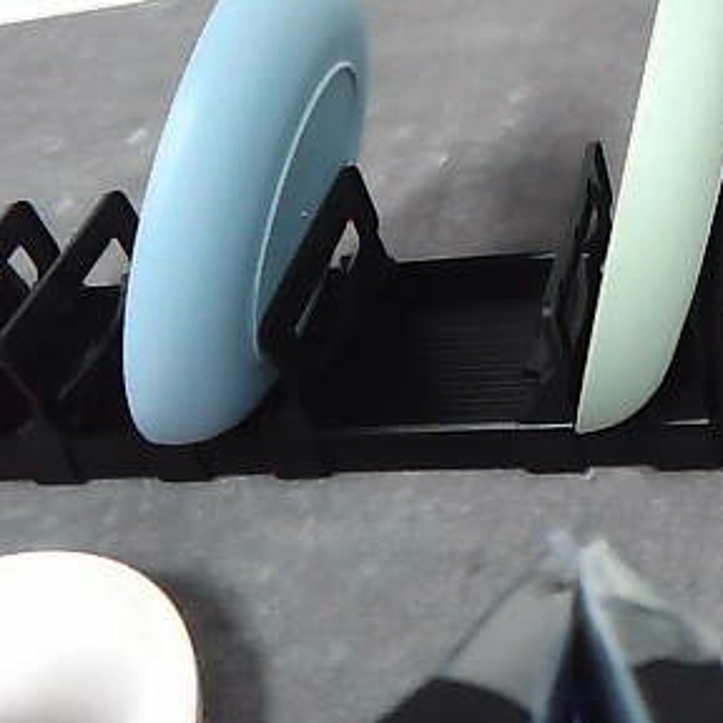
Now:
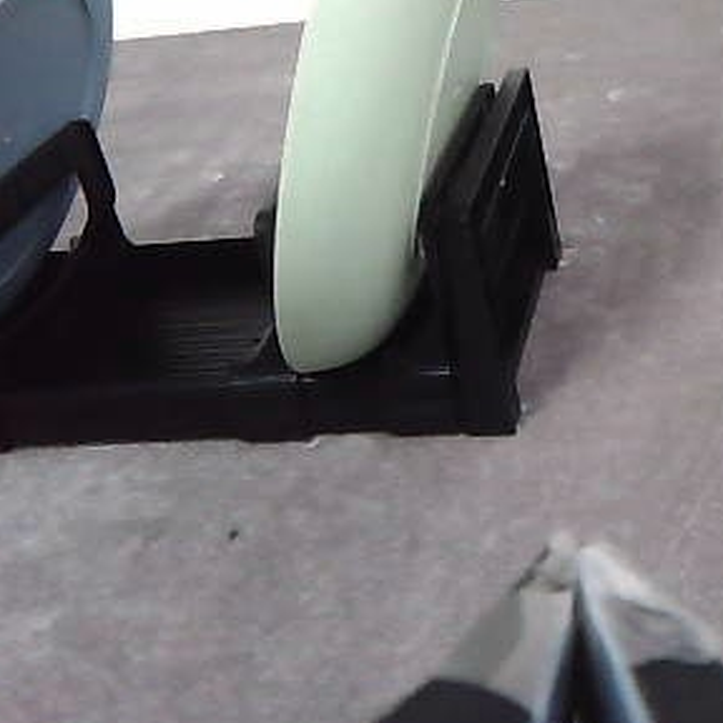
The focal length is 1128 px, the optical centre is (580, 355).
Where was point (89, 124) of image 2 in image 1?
[354, 167]
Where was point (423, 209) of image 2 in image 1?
[694, 306]
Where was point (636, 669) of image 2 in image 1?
on the gripper
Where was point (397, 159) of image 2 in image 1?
[685, 292]
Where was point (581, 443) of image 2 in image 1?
out of view
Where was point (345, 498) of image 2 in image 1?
[627, 535]
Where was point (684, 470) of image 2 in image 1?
out of view
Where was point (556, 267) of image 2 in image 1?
out of view
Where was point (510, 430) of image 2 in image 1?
out of view
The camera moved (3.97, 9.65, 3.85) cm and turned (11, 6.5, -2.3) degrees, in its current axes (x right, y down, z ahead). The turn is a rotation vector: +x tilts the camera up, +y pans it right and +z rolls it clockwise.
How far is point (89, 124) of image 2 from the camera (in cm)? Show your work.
In image 1: (354, 167)
Lens distortion: small
Without the rotation = (354, 167) rotated by (-11, -6.5, 2.3) degrees = (225, 372)
Shift in y = 372 - 124 = 248 px
Pixels from centre = 372 - 355 = 17 px
Depth = (focal length · move down - pixels from centre · move ahead) / shift = (1128 · 9.65 - 17 · 3.85) / 248 = (10885.2 - 65.45) / 248 = 10819.75 / 248 = 43.6 cm
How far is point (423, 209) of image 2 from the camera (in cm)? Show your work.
In image 1: (694, 306)
Lens distortion: small
Without the rotation = (694, 306) rotated by (-11, -6.5, 2.3) degrees = (563, 526)
Shift in y = 526 - 209 = 317 px
Pixels from centre = 526 - 355 = 171 px
Depth = (focal length · move down - pixels from centre · move ahead) / shift = (1128 · 9.65 - 171 · 3.85) / 317 = (10885.2 - 658.35) / 317 = 10226.85 / 317 = 32.3 cm
